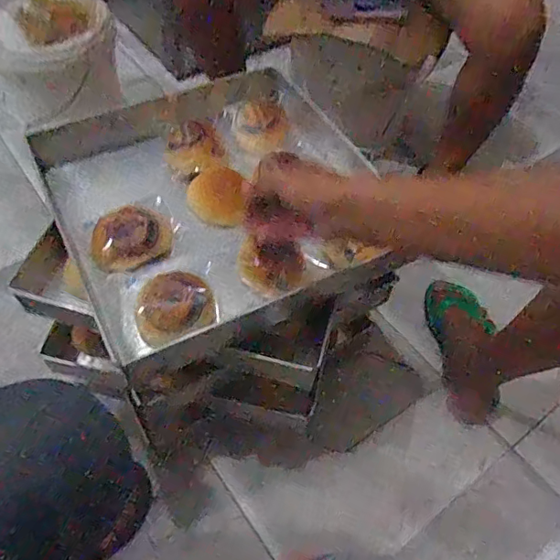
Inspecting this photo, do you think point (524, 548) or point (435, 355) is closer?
point (524, 548)

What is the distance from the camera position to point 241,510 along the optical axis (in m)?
0.73

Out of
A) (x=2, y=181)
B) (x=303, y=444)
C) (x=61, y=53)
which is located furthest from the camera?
(x=2, y=181)

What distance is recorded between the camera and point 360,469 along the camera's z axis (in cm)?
79.0

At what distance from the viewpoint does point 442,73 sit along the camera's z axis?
688 mm

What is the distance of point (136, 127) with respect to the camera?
73.3cm

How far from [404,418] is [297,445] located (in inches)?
7.16

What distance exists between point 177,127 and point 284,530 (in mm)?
596

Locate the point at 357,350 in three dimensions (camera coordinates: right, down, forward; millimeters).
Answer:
(131, 119, 868)

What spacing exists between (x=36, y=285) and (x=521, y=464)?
2.427 ft

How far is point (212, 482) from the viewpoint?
2.447 feet

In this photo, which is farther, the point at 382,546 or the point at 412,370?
the point at 412,370

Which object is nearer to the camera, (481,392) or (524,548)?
(524,548)

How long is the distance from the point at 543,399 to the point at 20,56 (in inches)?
42.40

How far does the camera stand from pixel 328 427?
2.688ft

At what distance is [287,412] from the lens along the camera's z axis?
0.81m

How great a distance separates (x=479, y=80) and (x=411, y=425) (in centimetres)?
52.4

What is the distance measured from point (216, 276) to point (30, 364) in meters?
0.40

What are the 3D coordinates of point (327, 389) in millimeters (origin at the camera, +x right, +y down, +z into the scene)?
(78, 181, 847)

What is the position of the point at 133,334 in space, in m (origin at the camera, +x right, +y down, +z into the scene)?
(-0.171, 0.063, 0.594)

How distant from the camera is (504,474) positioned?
78.0 cm

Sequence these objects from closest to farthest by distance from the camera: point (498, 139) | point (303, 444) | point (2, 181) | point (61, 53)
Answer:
point (498, 139) → point (303, 444) → point (61, 53) → point (2, 181)

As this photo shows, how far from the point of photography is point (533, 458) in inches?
31.01
